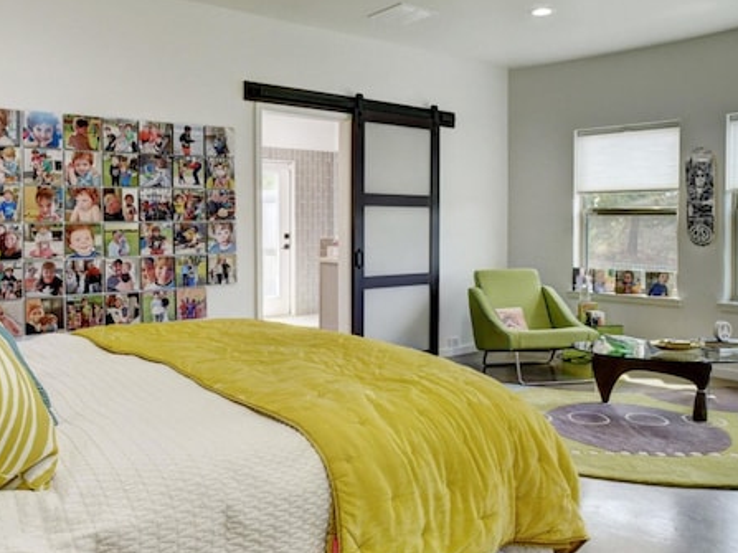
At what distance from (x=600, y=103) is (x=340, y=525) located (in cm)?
561

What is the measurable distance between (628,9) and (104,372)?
4.38 metres

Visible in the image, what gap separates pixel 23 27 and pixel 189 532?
371 centimetres

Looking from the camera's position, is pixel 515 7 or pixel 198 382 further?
pixel 515 7

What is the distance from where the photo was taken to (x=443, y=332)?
6444 millimetres

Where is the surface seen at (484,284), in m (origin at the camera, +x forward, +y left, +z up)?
(6.01, -0.98, -0.07)

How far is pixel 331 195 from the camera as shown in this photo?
370 inches

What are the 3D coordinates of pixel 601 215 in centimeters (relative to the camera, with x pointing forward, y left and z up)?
(645, -210, 55)

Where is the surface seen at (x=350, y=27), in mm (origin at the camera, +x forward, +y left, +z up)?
(5367, 144, 1881)

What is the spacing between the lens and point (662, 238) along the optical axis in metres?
6.04

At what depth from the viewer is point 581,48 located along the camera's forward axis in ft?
19.9

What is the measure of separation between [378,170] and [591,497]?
11.4 feet

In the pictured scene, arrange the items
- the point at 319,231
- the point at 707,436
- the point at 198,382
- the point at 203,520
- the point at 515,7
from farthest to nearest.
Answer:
the point at 319,231 → the point at 515,7 → the point at 707,436 → the point at 198,382 → the point at 203,520

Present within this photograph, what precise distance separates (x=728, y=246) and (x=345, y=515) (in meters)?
5.06

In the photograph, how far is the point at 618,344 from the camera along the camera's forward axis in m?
4.63

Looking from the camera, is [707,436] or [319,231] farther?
[319,231]

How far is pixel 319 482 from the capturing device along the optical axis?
1537 millimetres

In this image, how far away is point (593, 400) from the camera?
4726mm

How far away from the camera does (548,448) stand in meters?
2.04

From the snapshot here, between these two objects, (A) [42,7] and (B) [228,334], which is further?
(A) [42,7]

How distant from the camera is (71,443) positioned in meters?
1.52

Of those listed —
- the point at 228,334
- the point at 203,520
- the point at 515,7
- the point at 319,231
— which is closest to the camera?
the point at 203,520

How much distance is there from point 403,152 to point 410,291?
1.20m
